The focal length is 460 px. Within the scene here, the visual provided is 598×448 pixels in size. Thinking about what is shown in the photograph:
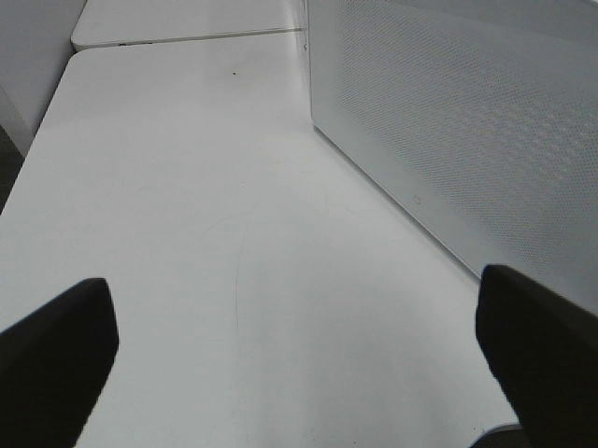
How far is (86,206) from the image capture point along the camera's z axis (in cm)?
48.9

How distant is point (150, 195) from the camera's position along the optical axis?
494 mm

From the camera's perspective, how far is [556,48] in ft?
0.817

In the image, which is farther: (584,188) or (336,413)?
(336,413)

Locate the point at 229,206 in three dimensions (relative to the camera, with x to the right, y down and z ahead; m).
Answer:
(-0.070, 0.003, 0.477)

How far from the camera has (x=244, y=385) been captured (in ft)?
1.167

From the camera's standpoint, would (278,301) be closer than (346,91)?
Yes

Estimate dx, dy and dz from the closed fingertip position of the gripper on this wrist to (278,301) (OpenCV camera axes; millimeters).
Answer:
(-16, 54, 280)

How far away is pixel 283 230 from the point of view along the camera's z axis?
45.3 cm

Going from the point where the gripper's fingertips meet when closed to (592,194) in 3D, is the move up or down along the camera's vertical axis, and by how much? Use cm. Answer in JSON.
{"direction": "up", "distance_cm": 3.7}

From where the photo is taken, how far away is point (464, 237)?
39.3 cm

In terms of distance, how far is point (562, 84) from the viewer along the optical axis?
25.5 cm

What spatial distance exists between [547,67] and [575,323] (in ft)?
0.704

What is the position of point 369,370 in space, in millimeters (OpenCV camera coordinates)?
(56, 129, 358)

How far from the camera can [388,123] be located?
413 millimetres

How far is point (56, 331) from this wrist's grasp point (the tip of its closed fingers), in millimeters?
56

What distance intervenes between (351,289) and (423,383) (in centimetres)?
9.4

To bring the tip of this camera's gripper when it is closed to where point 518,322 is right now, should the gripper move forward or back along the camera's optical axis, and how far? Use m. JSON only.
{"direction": "back", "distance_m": 0.017}

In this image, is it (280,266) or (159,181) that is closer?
(280,266)

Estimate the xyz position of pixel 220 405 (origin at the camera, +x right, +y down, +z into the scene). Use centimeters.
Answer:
(-5.8, 15.1, 34.7)

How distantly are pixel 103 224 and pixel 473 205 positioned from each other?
35.2 centimetres

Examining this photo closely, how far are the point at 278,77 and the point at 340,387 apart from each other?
416 mm

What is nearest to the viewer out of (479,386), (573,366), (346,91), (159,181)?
(573,366)

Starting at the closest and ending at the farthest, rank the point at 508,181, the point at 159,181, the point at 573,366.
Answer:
1. the point at 573,366
2. the point at 508,181
3. the point at 159,181

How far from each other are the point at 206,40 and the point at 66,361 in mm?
665

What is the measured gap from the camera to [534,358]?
98 mm

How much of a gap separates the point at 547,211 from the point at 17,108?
0.568 metres
